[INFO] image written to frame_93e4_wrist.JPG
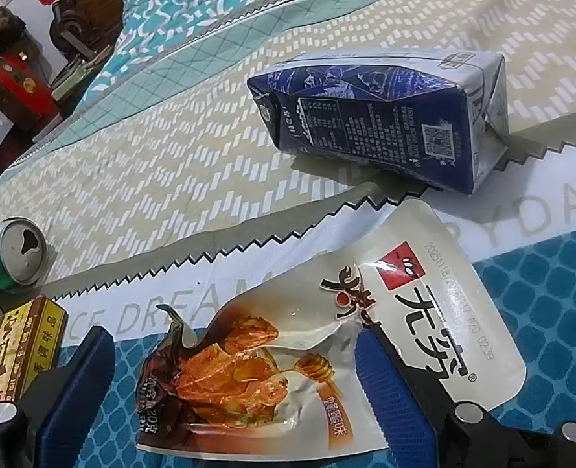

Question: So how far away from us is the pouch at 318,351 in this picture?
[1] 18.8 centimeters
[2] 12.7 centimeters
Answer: 2

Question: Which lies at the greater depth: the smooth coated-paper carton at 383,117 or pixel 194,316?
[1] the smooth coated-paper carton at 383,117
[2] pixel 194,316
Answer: 2

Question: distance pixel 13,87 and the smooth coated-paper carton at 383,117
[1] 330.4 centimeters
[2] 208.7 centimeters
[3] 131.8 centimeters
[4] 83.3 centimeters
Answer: 2

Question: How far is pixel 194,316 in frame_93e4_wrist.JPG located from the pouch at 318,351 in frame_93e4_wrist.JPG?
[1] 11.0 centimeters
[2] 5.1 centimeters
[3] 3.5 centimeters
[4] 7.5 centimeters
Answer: 4

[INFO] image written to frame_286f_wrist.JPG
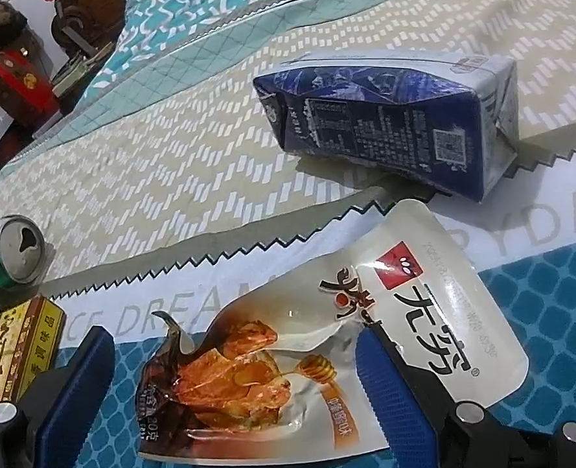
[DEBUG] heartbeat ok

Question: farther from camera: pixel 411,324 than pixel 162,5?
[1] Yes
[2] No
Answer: 2

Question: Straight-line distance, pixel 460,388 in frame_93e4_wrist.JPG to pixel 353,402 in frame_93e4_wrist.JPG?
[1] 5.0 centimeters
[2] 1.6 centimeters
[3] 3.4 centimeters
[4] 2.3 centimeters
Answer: 3

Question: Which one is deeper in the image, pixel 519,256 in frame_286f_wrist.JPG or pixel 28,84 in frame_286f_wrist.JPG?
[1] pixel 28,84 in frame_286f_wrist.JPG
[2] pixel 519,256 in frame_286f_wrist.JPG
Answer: 1

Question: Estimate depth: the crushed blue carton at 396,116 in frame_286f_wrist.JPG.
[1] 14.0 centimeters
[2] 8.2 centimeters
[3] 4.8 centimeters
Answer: 1

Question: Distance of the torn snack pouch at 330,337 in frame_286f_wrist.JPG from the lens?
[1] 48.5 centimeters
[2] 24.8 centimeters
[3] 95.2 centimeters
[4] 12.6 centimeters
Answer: 4

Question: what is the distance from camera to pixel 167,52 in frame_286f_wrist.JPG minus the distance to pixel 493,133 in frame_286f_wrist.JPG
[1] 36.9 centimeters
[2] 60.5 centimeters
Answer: 1

